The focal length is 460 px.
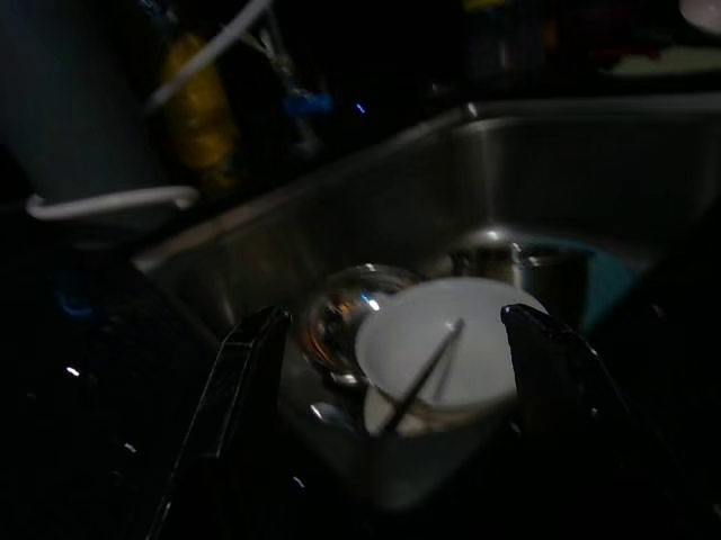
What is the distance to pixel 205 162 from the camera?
521 millimetres

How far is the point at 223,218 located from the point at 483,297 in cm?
27.7

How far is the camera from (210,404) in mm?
73

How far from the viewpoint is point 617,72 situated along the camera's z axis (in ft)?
1.767

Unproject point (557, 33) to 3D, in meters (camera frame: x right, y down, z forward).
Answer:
(0.305, -0.364, 0.720)

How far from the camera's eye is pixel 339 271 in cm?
55.5

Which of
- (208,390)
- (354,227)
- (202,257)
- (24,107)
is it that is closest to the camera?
(208,390)

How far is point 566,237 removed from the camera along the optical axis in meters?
0.599

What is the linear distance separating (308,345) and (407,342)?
124mm

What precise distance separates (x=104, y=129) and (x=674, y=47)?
0.650m

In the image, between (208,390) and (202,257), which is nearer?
(208,390)

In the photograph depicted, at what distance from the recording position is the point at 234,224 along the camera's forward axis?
0.486m

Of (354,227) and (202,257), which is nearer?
(202,257)

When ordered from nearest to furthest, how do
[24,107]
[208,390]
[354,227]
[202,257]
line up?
[208,390]
[24,107]
[202,257]
[354,227]

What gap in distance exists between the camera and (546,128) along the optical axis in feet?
1.883

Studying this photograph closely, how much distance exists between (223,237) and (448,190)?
0.308 metres

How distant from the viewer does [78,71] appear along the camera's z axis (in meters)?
0.370

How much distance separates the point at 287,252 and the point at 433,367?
0.693 feet

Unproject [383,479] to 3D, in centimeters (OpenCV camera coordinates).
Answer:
(0.7, 7.4, 15.5)

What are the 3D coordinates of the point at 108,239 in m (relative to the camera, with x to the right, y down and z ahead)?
(-0.231, -0.023, 0.416)

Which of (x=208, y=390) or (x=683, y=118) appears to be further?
(x=683, y=118)

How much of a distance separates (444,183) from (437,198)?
2.2cm

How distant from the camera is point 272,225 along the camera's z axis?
0.504 m
